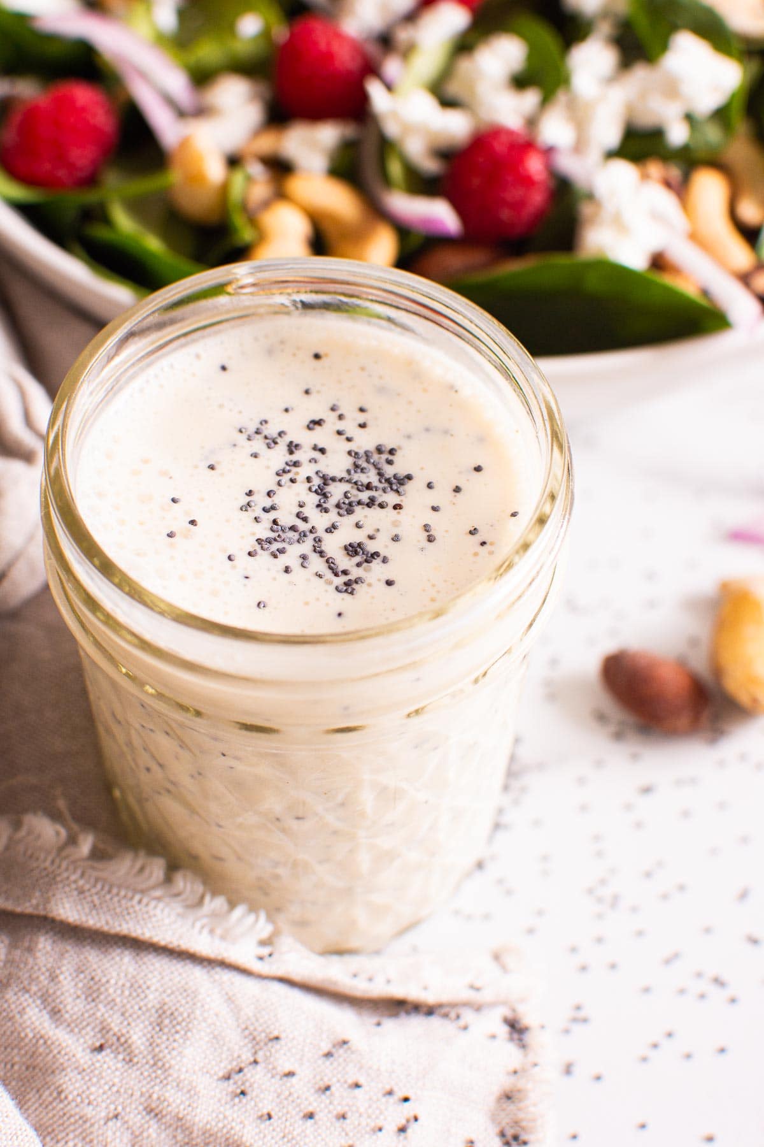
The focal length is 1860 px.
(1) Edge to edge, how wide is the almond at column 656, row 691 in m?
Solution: ~0.01 meters
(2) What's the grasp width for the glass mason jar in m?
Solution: ~0.06 meters
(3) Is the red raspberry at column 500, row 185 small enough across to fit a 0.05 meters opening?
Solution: Yes
